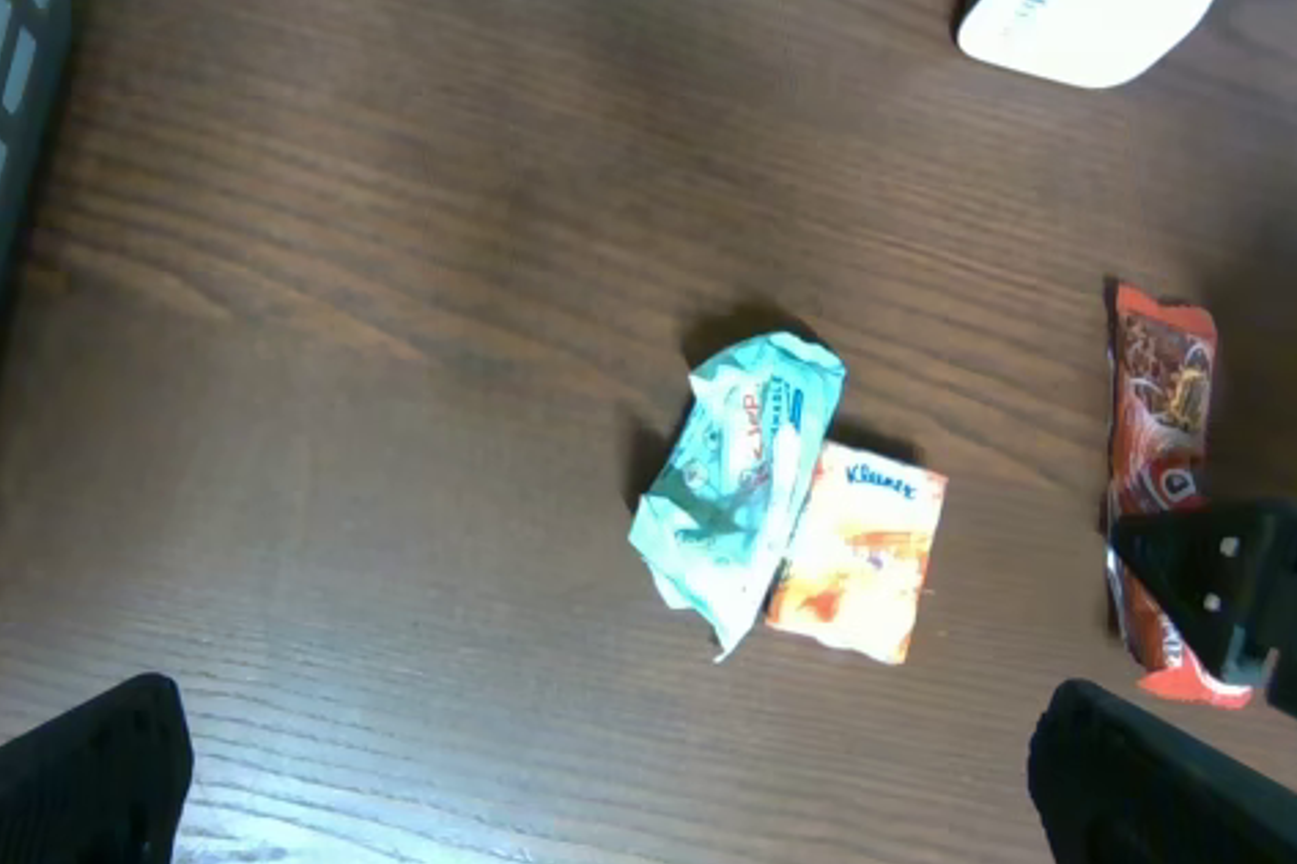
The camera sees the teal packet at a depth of 12 inches.
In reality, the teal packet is 2 inches wide.
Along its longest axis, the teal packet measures 4 inches.
